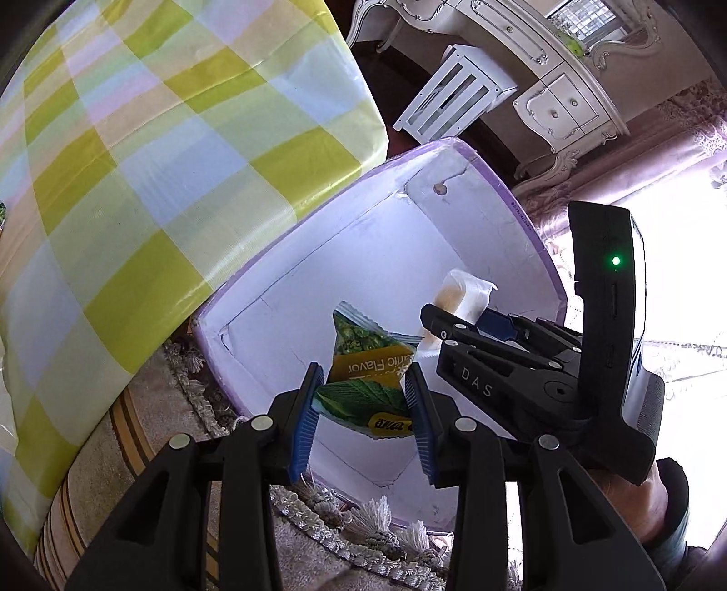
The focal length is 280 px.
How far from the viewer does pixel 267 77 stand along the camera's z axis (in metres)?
0.140

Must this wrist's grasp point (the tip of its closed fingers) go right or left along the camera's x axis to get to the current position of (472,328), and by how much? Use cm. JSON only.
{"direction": "right", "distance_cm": 6.7}

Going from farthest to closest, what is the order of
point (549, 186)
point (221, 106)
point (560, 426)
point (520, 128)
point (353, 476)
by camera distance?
point (520, 128) > point (549, 186) > point (353, 476) > point (221, 106) > point (560, 426)

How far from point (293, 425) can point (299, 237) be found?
0.469 ft

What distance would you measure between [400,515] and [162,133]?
295 millimetres

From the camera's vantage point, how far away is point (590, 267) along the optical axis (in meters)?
0.080

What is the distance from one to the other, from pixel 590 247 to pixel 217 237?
158 mm

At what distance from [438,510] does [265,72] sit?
0.364 metres

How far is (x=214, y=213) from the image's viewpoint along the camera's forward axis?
11.5cm

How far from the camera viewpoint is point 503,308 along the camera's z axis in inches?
14.53

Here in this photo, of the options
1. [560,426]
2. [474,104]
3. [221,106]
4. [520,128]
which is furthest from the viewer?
[520,128]

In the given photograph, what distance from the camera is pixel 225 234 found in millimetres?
116

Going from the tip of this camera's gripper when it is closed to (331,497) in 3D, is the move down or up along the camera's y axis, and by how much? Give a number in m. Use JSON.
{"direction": "down", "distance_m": 0.068}

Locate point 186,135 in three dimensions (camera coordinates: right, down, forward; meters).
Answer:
(-0.100, -0.094, 0.113)

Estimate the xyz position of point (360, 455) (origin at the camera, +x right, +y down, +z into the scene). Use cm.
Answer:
(-0.5, 15.6, 25.6)

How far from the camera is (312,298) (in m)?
0.273

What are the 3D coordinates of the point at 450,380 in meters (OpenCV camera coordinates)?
(0.041, 0.038, 0.129)

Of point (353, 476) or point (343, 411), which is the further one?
point (353, 476)

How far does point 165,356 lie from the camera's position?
0.123m

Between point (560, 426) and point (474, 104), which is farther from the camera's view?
point (474, 104)

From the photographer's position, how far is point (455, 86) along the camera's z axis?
0.751 metres

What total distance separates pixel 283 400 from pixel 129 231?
107 millimetres

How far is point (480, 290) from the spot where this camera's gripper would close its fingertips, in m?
0.112

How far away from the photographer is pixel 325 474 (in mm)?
153

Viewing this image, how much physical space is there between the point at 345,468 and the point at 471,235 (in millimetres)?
309

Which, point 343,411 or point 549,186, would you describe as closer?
point 343,411

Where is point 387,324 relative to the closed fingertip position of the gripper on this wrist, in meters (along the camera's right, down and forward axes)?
(0.024, -0.011, 0.171)
